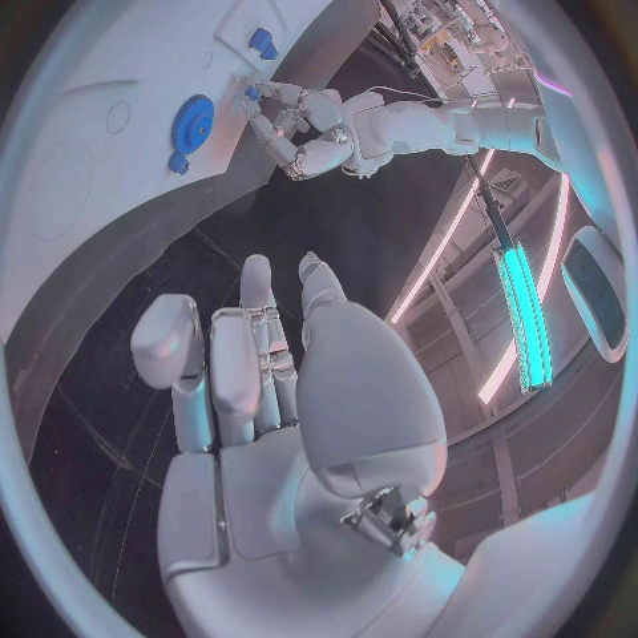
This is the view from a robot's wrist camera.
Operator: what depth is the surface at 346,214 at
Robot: From the viewpoint of this photo, the surface at 346,214 is 88 cm away.
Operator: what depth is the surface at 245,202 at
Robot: From the viewpoint of this photo, the surface at 245,202 is 78 cm away.
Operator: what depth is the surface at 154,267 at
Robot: From the viewpoint of this photo, the surface at 154,267 is 57 cm away.
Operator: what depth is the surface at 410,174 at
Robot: From the viewpoint of this photo, the surface at 410,174 is 81 cm away.
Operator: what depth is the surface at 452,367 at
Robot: From the viewpoint of this photo, the surface at 452,367 is 196 cm away.
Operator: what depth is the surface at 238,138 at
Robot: From the viewpoint of this photo, the surface at 238,138 is 27 cm away.
